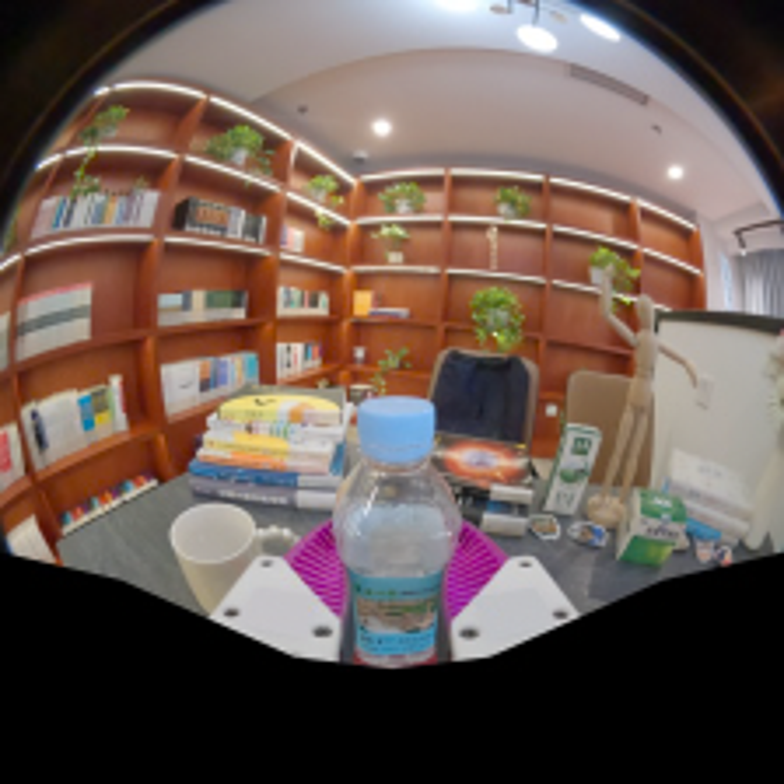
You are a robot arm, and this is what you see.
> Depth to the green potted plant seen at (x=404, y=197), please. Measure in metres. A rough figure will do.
Roughly 2.03 m from the viewpoint.
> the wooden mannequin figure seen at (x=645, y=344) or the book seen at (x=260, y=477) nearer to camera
Pretty sure it's the wooden mannequin figure.
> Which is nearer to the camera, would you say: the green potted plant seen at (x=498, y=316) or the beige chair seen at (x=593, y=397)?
Pretty sure it's the beige chair.
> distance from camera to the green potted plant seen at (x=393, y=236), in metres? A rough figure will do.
I'd say 2.18 m.
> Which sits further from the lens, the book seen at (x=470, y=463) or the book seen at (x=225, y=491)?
Farther: the book seen at (x=470, y=463)
